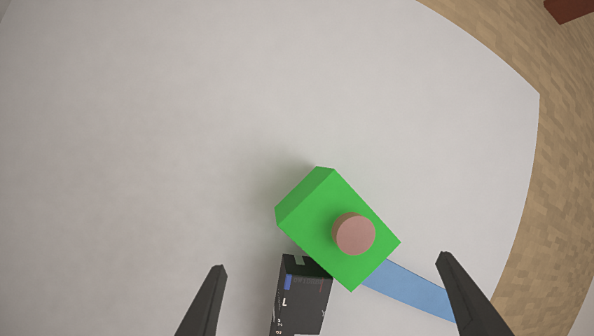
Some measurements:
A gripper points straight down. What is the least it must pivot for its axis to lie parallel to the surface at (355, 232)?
90 degrees
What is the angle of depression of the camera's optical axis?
83 degrees
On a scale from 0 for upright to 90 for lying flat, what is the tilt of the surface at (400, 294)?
90 degrees
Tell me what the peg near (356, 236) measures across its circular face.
2.2 cm
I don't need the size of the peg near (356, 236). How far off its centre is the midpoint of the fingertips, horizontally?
2.1 cm
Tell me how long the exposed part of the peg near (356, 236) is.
1.1 cm
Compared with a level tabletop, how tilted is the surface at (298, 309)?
0 degrees
